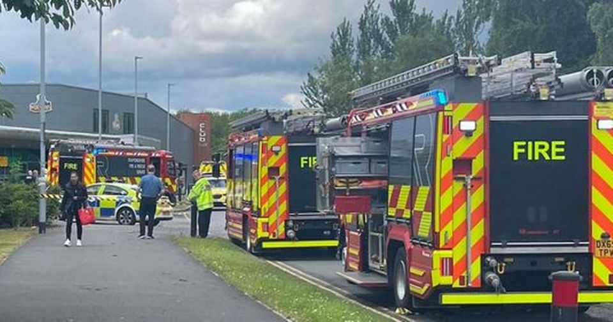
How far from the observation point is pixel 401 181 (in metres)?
12.7

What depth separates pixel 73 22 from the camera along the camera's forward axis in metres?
8.85

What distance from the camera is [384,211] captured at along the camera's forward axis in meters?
13.5

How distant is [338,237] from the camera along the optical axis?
60.3 ft

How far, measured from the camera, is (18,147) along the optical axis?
2429 inches

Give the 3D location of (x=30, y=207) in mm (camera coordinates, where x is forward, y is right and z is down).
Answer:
(27781, -7405, 1258)

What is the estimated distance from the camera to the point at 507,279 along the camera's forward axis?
11656 millimetres

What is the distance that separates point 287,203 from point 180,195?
115 ft

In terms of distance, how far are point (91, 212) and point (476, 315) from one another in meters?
13.4

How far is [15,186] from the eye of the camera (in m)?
28.2

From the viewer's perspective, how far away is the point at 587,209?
11.6 metres

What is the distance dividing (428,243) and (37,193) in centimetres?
1871

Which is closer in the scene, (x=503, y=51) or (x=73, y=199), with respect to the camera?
(x=73, y=199)

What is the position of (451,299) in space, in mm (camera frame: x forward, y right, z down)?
(11266, 1573, 1510)

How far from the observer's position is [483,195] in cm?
1139

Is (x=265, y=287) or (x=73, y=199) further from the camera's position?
(x=73, y=199)

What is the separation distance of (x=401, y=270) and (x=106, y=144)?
29734 millimetres

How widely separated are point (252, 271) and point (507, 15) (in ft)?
121

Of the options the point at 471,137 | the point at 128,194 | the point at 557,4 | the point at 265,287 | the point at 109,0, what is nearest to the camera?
the point at 109,0

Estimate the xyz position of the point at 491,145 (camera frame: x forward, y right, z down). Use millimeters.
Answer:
(11414, 2043, -172)

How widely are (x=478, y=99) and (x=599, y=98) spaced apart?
1.40m

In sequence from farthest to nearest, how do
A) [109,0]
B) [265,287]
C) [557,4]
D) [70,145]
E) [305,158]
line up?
[557,4] → [70,145] → [305,158] → [265,287] → [109,0]
